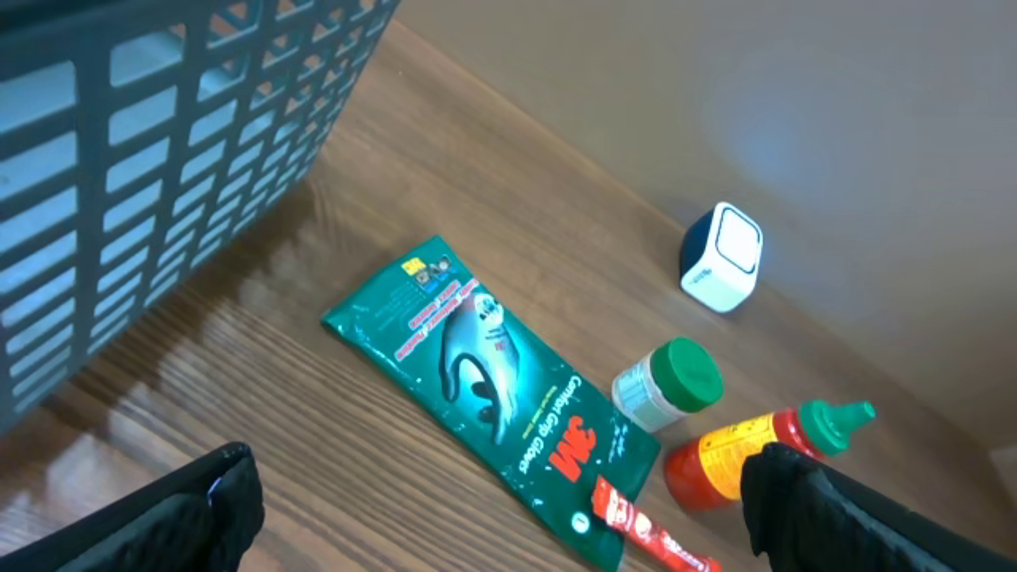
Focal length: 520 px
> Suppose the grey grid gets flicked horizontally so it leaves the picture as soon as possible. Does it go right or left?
left
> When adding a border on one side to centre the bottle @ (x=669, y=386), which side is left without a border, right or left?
left
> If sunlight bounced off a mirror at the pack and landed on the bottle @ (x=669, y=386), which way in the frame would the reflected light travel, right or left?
right
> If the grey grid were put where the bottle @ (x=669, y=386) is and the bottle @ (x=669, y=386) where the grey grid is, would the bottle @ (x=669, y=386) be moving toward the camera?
yes
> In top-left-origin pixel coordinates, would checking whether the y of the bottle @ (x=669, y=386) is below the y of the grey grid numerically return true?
no
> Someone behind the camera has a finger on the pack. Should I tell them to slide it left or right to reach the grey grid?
left
